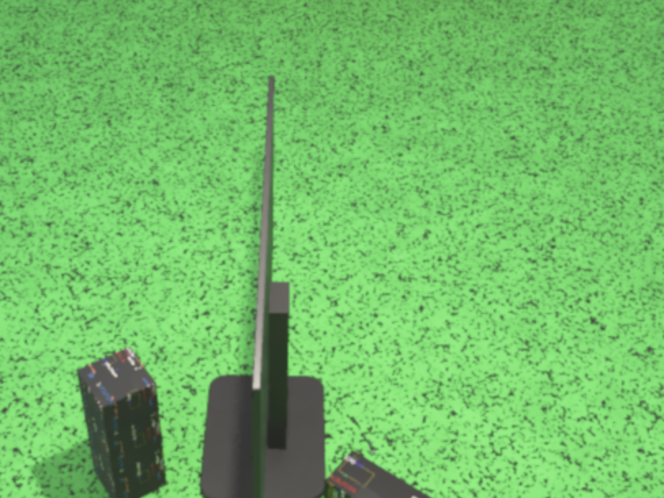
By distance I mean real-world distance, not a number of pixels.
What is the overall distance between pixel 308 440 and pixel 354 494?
0.529 ft

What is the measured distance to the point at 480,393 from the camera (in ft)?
5.087

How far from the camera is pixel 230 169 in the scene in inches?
75.96

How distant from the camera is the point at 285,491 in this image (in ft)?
4.578

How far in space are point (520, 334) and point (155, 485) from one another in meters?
0.619

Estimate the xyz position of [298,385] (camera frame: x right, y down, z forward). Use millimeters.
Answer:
(-49, 202, 1534)

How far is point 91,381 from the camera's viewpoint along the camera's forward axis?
49.74 inches

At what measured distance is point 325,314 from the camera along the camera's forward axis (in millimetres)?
1659

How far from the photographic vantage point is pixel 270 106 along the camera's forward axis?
4.381ft

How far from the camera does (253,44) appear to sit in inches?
89.14

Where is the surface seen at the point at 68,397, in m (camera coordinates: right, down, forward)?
(-0.382, 0.216, 1.511)

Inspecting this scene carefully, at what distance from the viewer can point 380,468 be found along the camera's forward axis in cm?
135.0

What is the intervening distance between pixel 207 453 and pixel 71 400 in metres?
0.226

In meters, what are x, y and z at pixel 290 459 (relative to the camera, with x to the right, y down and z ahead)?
(-0.057, 0.290, 1.436)

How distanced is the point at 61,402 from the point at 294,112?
2.689 ft

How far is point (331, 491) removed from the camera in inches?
52.69

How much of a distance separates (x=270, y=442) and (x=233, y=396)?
0.110 m
